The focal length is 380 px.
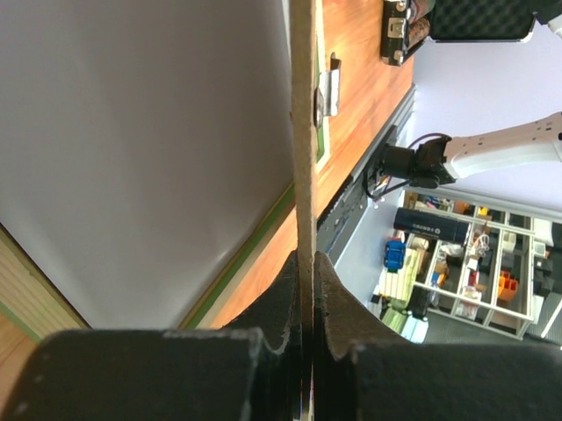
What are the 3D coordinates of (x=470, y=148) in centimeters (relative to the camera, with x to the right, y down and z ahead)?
(33.0, -10.8, 63.6)

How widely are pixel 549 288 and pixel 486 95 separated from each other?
14.211ft

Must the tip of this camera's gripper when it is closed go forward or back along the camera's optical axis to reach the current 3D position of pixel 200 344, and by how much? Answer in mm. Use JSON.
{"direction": "back", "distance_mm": 115}

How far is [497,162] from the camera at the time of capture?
613 millimetres

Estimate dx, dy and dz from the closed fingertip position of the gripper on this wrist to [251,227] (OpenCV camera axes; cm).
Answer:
(-3.9, -0.2, 22.5)

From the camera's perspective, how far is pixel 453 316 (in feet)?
13.52

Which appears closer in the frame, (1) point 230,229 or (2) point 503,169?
(1) point 230,229

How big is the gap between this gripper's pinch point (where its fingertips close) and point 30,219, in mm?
135

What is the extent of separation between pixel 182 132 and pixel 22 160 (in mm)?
102

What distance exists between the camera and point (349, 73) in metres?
0.51

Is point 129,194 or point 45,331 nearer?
point 45,331

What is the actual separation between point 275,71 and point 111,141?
0.18 m

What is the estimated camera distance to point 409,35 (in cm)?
62.0

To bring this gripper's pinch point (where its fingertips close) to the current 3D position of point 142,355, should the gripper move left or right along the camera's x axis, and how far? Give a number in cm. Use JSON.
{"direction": "left", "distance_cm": 2.3}

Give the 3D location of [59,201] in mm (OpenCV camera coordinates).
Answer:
(-110, -5, 198)

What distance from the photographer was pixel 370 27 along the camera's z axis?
54.7 centimetres

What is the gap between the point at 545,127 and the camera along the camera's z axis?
544 mm

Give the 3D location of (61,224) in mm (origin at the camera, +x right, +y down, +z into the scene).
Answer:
(-112, 7, 202)

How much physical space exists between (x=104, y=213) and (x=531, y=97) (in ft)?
3.15

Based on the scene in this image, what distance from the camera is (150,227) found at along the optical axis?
0.840 feet

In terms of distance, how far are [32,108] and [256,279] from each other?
0.28 metres

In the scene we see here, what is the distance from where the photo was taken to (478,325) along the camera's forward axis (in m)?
4.02

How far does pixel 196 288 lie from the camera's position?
316 mm

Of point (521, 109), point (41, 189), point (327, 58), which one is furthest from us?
point (521, 109)

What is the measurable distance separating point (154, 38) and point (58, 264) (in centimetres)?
13.6

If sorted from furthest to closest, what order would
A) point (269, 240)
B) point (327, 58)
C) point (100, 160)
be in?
point (327, 58)
point (269, 240)
point (100, 160)
